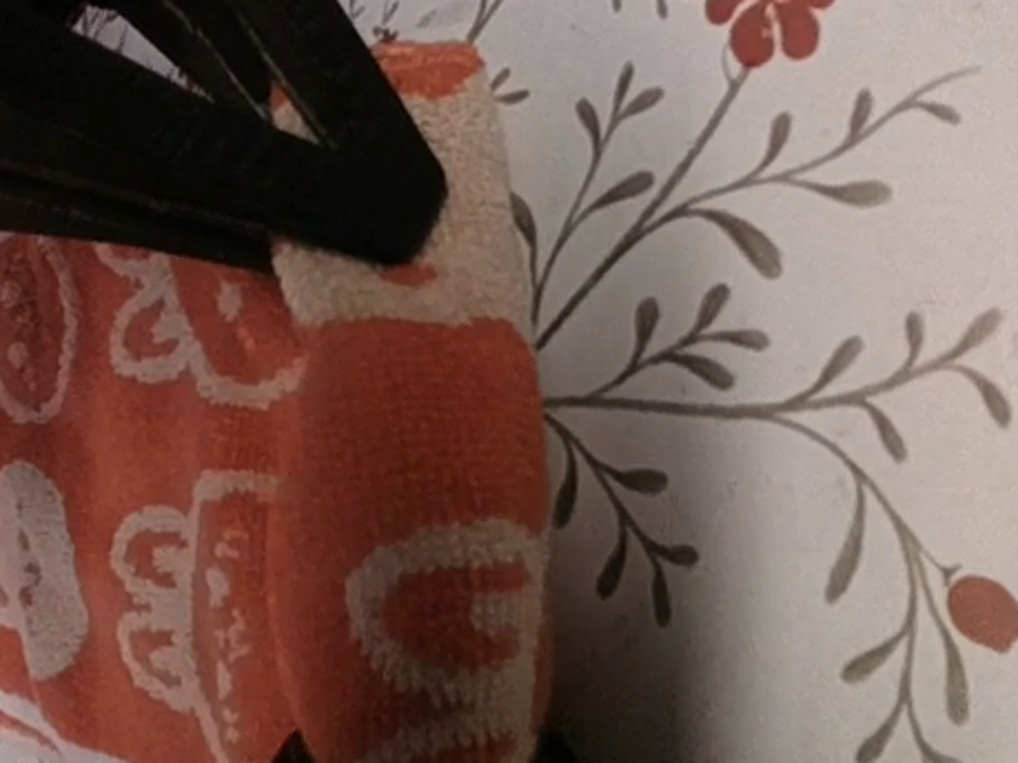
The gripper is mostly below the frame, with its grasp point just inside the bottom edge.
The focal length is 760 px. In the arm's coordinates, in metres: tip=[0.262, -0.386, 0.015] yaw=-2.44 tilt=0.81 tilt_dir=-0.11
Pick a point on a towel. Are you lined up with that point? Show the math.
Towel: at (231, 509)
Spot straight below the gripper: (468, 739)
Error right in the picture: about -0.030 m
Error up in the picture: about 0.034 m
Picture right, in the arm's axes = (cos(yaw), sin(yaw)) = (cos(-2.44), sin(-2.44)) = (-0.764, -0.645)
Picture up, in the arm's axes = (-sin(yaw), cos(yaw)) = (0.645, -0.764)
Move = error right * picture right + error up * picture up = -0.030 * (-0.764, -0.645) + 0.034 * (0.645, -0.764) = (0.045, -0.007) m
New position = tip + move = (0.262, -0.386) + (0.045, -0.007) = (0.307, -0.393) m
Distance to move = sqrt(0.045^2 + (-0.007)^2) = 0.046 m
Lined up (within 0.02 m)? 0.046 >= 0.02, so no
